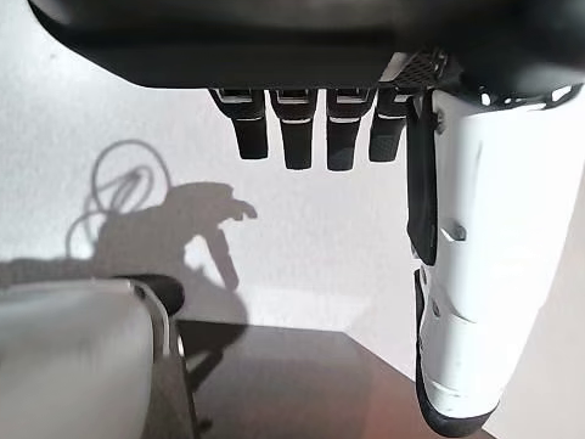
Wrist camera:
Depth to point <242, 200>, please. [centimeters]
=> 65.5 centimeters or so.
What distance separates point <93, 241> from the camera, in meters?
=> 0.569 meters from the camera.
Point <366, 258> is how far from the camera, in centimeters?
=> Around 71.8 centimeters.
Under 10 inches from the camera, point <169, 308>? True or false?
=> False.
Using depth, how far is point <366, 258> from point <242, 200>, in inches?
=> About 9.7 inches.
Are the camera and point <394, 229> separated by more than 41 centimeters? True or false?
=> True.
